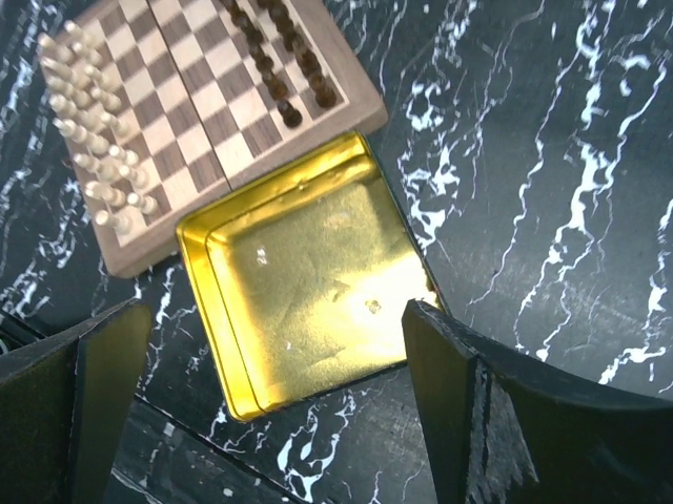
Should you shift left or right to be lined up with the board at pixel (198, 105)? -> Left.
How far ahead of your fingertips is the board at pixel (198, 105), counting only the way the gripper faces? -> Approximately 29.3 cm.
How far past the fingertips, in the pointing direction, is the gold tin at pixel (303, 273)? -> Approximately 15.1 cm.
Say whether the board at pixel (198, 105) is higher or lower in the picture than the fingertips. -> Higher.
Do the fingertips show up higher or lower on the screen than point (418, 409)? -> Higher.
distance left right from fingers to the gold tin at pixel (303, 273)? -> Right: 1.5 cm.
